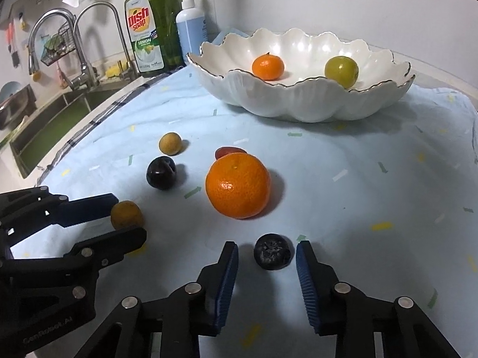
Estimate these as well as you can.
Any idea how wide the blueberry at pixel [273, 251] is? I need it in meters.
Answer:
0.022 meters
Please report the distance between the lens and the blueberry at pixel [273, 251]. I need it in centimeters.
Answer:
12.0 centimeters
